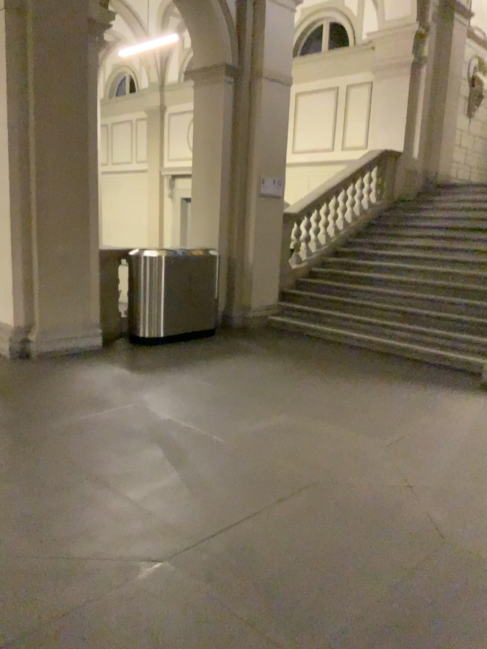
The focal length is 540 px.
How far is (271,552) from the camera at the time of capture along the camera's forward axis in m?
2.27

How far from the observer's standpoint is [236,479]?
2.92 m

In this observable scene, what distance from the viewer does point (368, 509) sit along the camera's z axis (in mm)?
2658

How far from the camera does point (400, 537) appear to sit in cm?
243

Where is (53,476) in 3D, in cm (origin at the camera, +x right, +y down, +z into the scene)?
(-99, 84, 284)

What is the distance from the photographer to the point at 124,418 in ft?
12.1

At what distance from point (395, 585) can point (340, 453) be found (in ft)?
3.98

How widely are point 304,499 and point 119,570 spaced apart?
1.00 m

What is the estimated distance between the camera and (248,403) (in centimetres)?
412

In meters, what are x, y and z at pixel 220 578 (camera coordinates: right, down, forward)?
(-0.08, 1.01, 2.10)

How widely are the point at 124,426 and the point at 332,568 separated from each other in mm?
1812

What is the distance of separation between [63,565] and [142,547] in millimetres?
317

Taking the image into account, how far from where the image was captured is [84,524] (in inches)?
95.0

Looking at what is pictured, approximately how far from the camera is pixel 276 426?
3697 millimetres

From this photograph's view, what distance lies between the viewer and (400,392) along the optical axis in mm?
4484

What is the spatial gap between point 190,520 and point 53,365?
2.83 metres

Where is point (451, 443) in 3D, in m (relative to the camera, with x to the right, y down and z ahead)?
(1.35, 0.82, 3.50)
